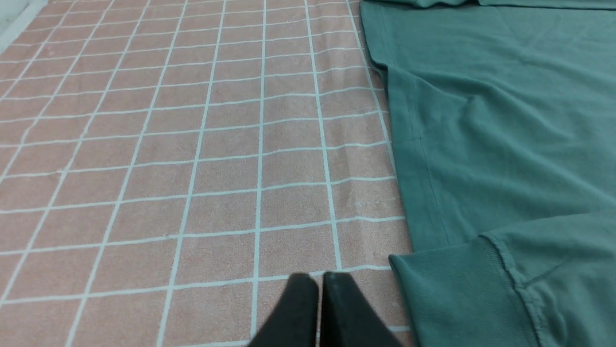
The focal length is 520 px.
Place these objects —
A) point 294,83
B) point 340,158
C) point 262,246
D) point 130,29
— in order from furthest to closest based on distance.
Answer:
point 130,29, point 294,83, point 340,158, point 262,246

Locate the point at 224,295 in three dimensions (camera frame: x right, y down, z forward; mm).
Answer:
(-46, 68, 286)

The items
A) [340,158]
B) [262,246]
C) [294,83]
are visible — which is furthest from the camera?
[294,83]

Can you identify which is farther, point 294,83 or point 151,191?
point 294,83

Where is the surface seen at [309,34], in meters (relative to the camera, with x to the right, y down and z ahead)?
(0.002, -0.144, 0.539)

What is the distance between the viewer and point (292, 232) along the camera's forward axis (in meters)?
0.319

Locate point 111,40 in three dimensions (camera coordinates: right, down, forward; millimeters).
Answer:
(-211, -143, 561)

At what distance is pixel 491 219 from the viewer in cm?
31.3

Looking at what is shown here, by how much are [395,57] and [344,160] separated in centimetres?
15.5

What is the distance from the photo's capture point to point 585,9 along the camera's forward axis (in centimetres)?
52.1

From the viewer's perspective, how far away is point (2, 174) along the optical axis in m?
0.386

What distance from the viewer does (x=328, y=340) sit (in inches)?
3.89

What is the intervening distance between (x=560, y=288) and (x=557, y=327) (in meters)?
0.023

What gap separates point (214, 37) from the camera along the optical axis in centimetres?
55.1

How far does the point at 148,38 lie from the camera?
56.0 centimetres

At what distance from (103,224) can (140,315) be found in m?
0.083

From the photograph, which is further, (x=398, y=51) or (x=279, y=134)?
(x=398, y=51)

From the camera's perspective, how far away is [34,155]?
1.323 feet

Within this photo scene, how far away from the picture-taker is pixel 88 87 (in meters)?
0.482

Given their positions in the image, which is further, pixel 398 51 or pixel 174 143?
pixel 398 51

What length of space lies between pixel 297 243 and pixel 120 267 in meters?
0.105

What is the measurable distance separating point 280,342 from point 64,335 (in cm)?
23.3

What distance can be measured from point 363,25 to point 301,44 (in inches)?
2.74
